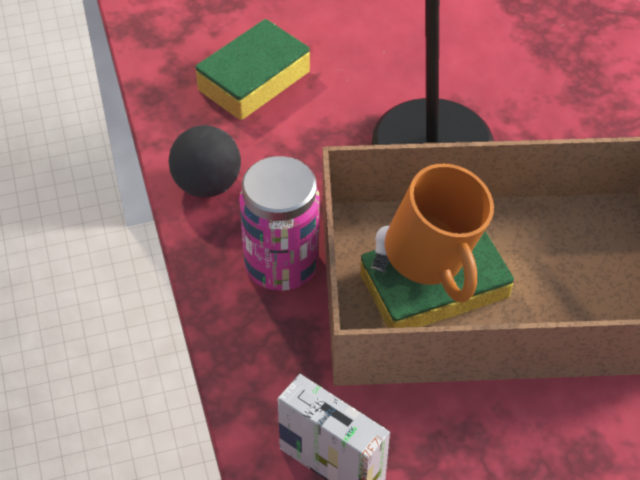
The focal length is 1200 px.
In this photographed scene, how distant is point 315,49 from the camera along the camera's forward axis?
4.100 ft

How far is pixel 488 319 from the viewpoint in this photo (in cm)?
103.5

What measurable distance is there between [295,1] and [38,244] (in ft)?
2.424

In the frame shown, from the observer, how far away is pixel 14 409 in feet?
5.485

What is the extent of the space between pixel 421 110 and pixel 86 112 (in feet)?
3.265

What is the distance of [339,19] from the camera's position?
127.9 centimetres

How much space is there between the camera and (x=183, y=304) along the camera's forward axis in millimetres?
1047

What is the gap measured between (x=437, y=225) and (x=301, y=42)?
0.284 m

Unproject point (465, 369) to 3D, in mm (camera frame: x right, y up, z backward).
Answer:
(119, -106, -986)

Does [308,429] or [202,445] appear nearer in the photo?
[308,429]

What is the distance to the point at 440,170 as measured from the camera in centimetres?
97.5

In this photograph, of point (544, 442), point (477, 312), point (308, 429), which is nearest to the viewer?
point (308, 429)

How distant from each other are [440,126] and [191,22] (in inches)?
11.96

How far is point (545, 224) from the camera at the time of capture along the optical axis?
1.101 meters

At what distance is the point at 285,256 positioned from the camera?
101.2 centimetres

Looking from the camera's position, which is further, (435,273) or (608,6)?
(608,6)

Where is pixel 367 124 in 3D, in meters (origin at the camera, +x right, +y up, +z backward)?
(0.047, 0.114, -1.183)
